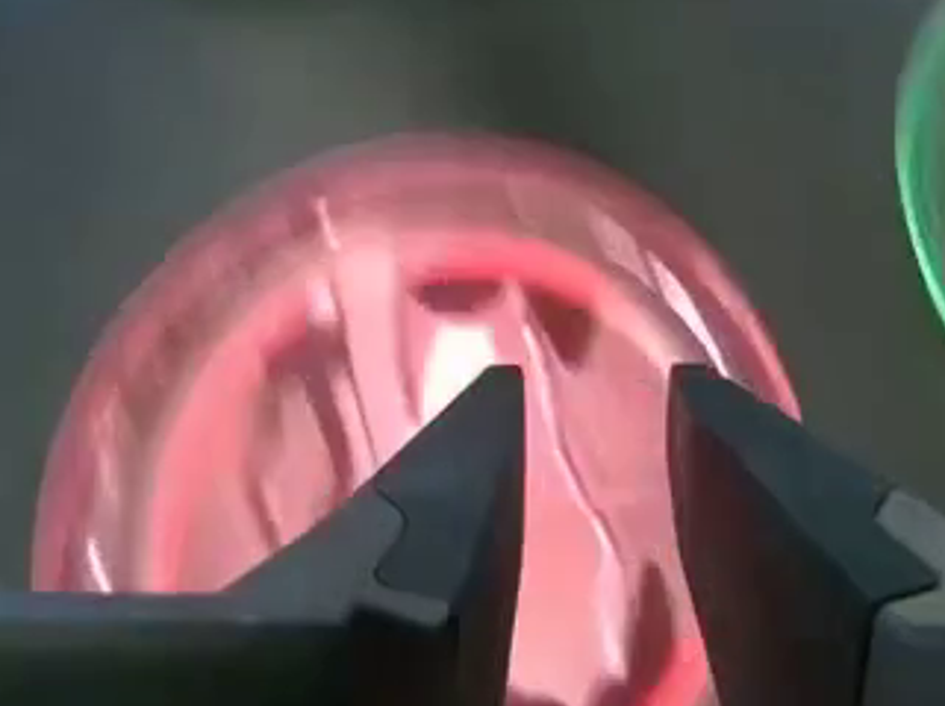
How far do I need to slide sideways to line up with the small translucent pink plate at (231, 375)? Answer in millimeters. left: 77
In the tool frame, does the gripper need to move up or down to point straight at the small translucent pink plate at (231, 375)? down
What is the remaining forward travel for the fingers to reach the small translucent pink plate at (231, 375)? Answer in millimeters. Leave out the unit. 110
